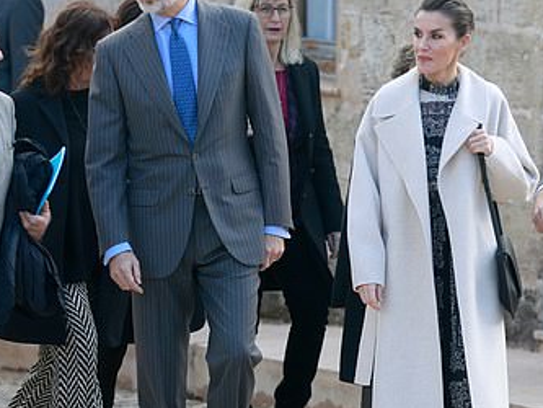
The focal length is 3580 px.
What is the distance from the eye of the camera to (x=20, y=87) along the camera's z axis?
1300 cm

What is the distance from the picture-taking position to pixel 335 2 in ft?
61.8

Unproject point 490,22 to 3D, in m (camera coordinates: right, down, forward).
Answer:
(1.04, -0.87, 17.08)

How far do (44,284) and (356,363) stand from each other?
1.28 meters

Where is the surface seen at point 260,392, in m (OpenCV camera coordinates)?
(-0.05, 0.88, 16.63)

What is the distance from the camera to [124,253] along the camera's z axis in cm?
1171

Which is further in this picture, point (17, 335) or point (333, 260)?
point (333, 260)

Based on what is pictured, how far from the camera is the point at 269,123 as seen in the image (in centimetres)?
1199

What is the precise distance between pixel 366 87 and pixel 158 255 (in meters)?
6.38

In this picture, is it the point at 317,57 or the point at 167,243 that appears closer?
the point at 167,243

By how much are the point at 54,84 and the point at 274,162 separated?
4.03 feet

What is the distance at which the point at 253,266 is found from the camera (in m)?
11.9

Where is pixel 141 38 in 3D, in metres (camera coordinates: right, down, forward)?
(-0.43, -0.55, 11.93)

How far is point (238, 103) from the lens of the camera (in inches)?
472

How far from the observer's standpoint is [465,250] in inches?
469

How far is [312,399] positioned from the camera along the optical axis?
1636cm

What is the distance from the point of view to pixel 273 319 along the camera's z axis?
1878 cm

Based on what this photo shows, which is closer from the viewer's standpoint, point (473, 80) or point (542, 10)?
point (473, 80)

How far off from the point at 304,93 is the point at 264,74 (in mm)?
2108

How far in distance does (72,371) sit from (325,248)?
191cm

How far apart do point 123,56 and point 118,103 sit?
16 cm
